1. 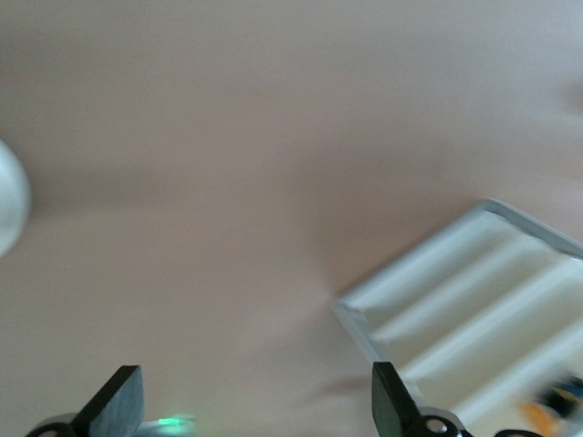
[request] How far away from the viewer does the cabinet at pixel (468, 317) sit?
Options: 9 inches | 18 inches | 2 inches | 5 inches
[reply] 18 inches
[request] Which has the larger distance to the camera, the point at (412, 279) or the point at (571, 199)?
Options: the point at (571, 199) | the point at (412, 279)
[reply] the point at (571, 199)
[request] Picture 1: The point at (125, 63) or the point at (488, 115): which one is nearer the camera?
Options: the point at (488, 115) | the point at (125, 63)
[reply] the point at (125, 63)
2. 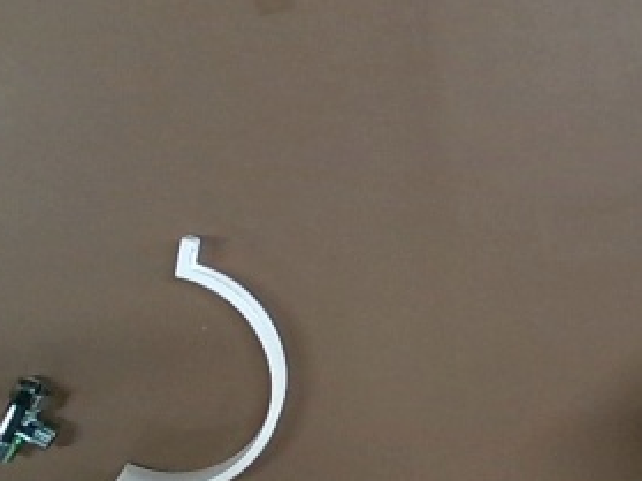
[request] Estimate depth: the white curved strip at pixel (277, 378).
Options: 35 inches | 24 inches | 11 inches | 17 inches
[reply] 24 inches
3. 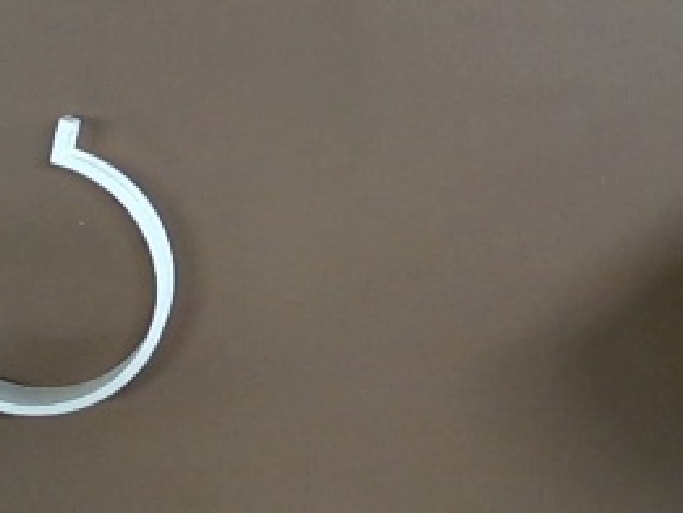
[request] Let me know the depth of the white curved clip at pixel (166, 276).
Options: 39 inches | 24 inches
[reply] 24 inches
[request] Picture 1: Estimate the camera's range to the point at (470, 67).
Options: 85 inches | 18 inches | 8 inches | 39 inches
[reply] 18 inches
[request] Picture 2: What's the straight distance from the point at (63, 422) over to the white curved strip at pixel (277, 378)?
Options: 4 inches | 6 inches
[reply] 6 inches
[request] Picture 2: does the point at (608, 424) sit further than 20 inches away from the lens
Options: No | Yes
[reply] Yes
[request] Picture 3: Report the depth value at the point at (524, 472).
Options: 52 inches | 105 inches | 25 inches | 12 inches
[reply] 25 inches
